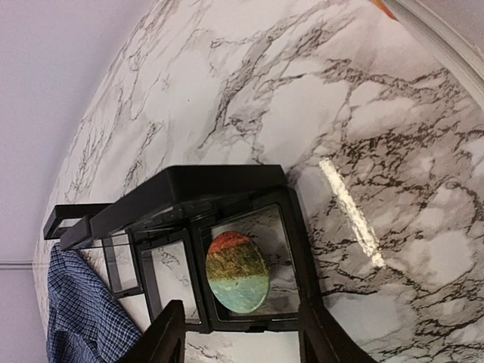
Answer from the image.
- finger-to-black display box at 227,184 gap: 5.1 cm.
